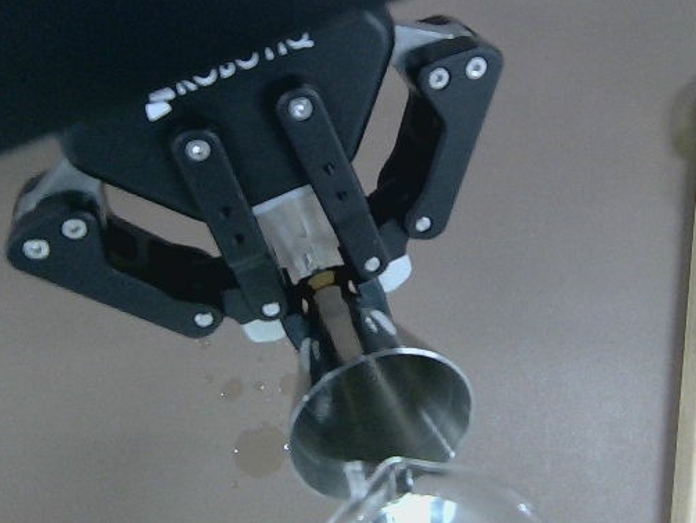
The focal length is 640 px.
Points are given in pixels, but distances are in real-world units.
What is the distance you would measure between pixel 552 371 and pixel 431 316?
8.7 centimetres

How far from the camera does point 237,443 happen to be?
1.180ft

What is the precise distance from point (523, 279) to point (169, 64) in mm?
334

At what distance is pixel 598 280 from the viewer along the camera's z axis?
1.314ft

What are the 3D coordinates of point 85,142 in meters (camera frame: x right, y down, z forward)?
(-0.061, -0.028, 0.150)

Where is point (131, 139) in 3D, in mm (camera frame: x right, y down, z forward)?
(-51, -29, 153)

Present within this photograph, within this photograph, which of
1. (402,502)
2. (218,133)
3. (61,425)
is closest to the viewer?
(402,502)

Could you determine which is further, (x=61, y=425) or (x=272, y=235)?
(x=61, y=425)

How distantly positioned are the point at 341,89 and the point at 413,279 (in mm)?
227

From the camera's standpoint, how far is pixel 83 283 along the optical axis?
0.555 ft

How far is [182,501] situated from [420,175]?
0.255m

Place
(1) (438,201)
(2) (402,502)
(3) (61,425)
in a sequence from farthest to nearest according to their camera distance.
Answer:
(3) (61,425), (1) (438,201), (2) (402,502)

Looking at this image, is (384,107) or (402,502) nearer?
(402,502)

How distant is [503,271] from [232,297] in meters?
0.235

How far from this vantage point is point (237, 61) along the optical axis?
0.484 ft

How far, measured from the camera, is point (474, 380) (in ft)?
1.269

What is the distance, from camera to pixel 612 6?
39.4 centimetres

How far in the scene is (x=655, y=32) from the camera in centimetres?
40.1

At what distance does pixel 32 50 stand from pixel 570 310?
368mm

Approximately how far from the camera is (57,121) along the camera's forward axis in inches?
3.41

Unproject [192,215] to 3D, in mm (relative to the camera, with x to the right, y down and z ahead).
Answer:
(-41, -12, 170)

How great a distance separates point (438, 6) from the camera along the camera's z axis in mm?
371

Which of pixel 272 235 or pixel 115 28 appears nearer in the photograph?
pixel 115 28
